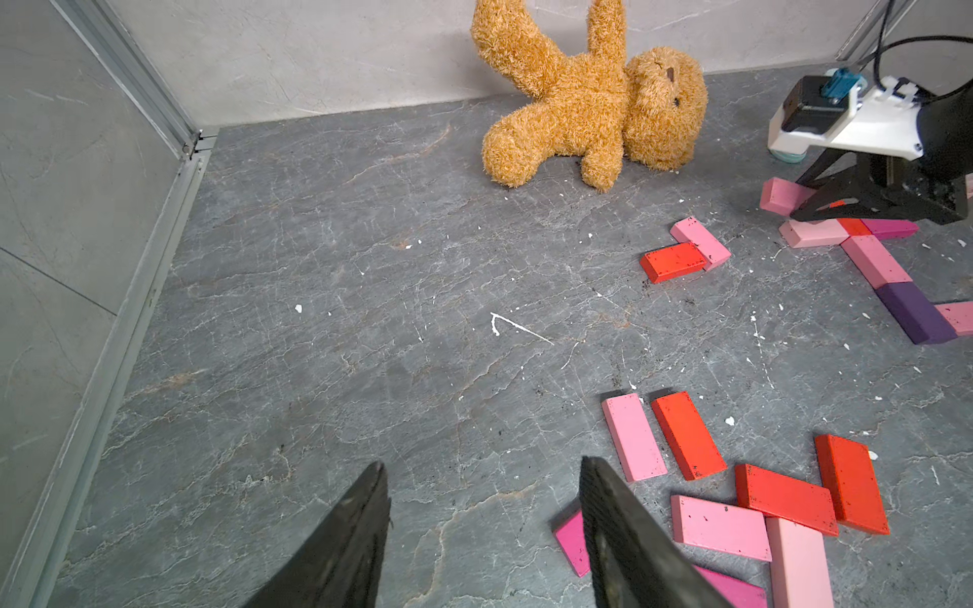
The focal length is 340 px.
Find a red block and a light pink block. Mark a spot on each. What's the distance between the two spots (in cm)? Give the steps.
Red block: at (772, 492), depth ≈ 24.8 cm
Light pink block: at (717, 526), depth ≈ 23.8 cm
Difference in the image plane ≈ 4.9 cm
Depth difference = 24.8 − 23.8 = 1.0 cm
Distance = √(difference in the image plane² + depth difference²) = √(4.9² + 1.0²) = 5.0 cm
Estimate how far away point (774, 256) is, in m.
0.38
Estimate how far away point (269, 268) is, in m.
0.38
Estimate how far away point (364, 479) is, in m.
0.08
